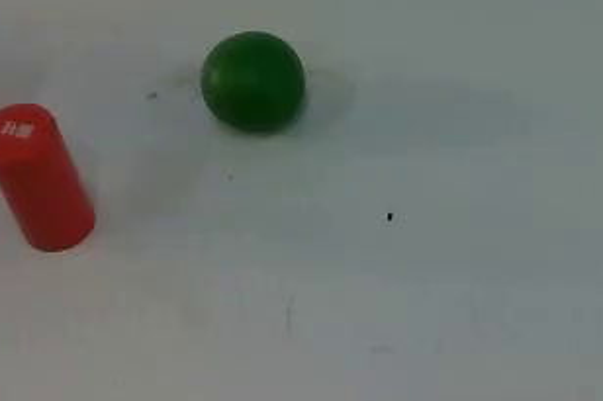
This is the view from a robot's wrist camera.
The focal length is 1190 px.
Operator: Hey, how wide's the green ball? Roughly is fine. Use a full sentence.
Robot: From the image, the width of the green ball is estimated at 43 millimeters.
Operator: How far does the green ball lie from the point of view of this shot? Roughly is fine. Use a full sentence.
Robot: From the lens, the green ball is about 500 millimeters away.
